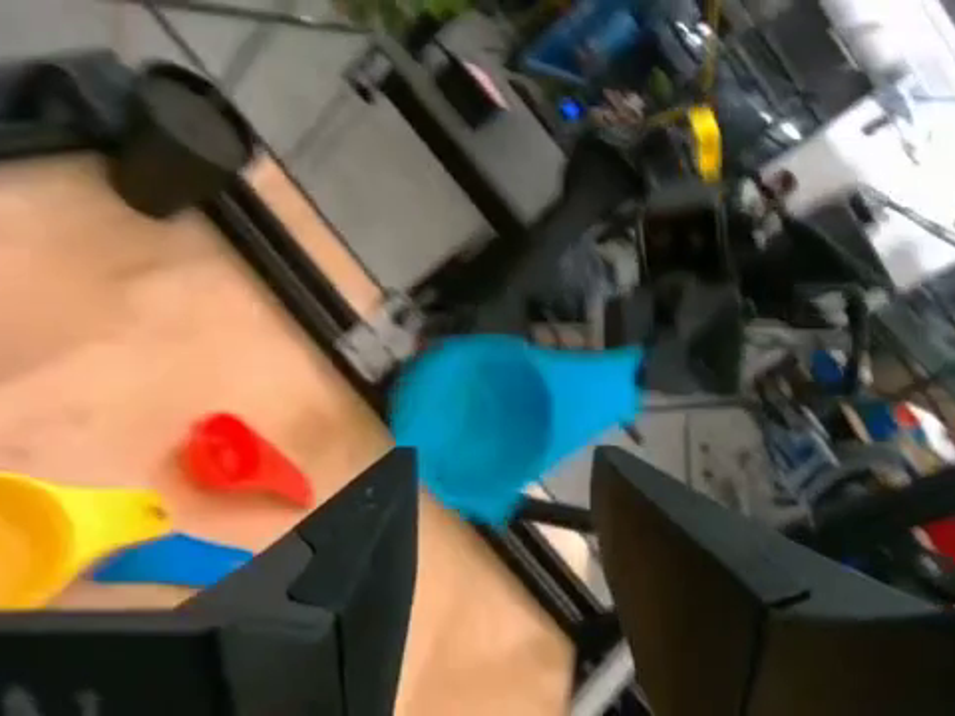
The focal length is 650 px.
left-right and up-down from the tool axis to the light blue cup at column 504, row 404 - Right 0.4 inches, then down 1.8 inches
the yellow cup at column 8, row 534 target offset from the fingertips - Left 9.2 inches, then down 5.4 inches, then forward 7.0 inches
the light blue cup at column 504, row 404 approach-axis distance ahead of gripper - 5.3 inches
